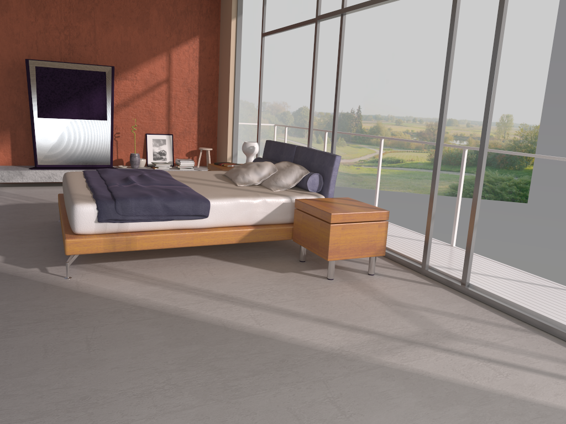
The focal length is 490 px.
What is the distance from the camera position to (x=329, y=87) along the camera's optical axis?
24.3 m

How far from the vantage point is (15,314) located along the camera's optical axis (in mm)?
3039

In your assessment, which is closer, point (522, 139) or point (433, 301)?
point (433, 301)

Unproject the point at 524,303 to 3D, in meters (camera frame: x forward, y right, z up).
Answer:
(3.49, 1.72, -0.65)

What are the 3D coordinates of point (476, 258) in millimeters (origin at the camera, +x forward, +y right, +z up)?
(4583, 1806, -432)

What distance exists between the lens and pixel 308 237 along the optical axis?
13.7ft

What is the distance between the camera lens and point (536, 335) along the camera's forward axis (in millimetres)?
3147

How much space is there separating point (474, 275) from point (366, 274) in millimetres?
884

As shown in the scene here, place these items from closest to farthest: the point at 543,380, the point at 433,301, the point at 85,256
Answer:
the point at 543,380
the point at 433,301
the point at 85,256

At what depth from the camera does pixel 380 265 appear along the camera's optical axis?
4438 mm

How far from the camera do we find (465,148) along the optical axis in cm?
475

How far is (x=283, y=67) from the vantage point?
24.7 metres

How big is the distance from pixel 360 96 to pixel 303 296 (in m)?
21.7

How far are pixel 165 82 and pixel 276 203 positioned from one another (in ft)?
15.8

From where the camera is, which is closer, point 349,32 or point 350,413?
point 350,413

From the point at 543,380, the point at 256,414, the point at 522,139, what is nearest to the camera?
the point at 256,414

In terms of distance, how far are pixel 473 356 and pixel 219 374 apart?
146 centimetres

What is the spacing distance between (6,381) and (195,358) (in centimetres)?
89

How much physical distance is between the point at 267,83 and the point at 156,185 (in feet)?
70.7

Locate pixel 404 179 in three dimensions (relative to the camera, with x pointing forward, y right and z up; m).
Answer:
(24.27, 6.04, 1.60)

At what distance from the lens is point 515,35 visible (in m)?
21.9

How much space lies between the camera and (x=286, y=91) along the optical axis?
81.7ft

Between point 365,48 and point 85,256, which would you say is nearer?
point 85,256
